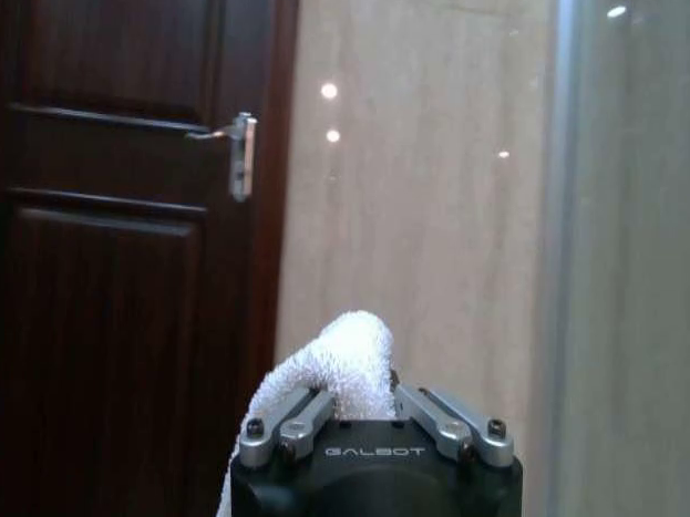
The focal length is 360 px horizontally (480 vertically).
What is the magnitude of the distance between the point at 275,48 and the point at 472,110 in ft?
1.300

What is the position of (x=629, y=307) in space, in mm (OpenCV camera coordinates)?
(551, 71, 682)

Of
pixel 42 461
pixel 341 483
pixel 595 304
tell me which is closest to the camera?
pixel 341 483

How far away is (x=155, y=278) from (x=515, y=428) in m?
0.781

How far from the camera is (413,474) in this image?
4.41 inches

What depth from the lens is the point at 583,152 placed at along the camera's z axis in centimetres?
66.4

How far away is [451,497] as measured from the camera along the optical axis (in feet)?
0.350

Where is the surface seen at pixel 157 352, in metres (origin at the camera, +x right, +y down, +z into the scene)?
(-0.409, 0.154, 0.771)

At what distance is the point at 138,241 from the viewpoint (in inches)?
30.63

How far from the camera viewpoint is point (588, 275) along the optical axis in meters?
0.653

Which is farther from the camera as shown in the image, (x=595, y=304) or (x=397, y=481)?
(x=595, y=304)

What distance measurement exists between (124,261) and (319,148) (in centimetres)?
47.2

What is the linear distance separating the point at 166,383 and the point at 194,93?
1.589 feet

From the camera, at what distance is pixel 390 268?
68.8 cm

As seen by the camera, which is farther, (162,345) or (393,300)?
(162,345)

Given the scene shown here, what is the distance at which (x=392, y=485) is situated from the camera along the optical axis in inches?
4.34

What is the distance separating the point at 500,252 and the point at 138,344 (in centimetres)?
77.1

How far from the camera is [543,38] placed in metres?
0.713

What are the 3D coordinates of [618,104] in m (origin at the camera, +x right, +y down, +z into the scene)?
(0.528, -0.223, 0.683)

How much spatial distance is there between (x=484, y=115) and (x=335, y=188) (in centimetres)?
31.6

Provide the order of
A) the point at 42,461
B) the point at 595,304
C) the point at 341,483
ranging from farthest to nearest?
the point at 42,461 > the point at 595,304 > the point at 341,483

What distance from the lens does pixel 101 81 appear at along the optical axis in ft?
2.573
